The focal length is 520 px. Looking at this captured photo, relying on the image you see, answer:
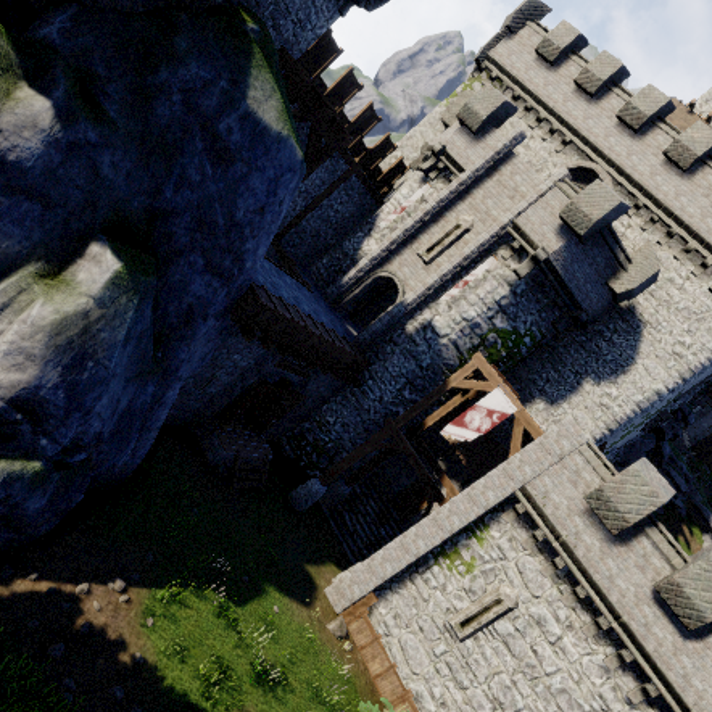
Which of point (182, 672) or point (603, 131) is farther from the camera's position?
point (603, 131)

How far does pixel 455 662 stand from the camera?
667 inches

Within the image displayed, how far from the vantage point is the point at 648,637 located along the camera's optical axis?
14562mm

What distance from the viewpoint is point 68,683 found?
9.79 meters

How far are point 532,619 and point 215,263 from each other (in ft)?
47.9

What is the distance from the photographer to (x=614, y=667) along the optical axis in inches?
590

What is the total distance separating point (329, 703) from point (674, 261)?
2209 centimetres

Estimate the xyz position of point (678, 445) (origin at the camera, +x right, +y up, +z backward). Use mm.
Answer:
(29671, -8252, -46547)

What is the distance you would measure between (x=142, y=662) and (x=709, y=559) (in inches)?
585

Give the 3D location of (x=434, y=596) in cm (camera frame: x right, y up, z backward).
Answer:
(275, -844, -1771)

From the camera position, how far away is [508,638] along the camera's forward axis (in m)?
16.5

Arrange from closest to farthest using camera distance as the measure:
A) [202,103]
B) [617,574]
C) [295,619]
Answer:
[202,103] < [617,574] < [295,619]

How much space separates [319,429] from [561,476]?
10849 millimetres

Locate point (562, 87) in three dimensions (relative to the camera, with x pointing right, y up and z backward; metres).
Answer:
(10.50, 13.53, -26.36)

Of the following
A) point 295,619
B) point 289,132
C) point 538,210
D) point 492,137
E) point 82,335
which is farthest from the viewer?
point 492,137

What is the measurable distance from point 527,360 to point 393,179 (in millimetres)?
11340

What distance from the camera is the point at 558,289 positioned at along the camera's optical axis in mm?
21213

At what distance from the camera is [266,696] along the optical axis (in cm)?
1330

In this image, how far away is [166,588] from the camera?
41.9ft

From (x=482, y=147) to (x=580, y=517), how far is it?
15847 millimetres

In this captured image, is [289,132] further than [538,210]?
No

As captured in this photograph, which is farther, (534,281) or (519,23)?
(519,23)

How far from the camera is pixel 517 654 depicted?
1623 cm
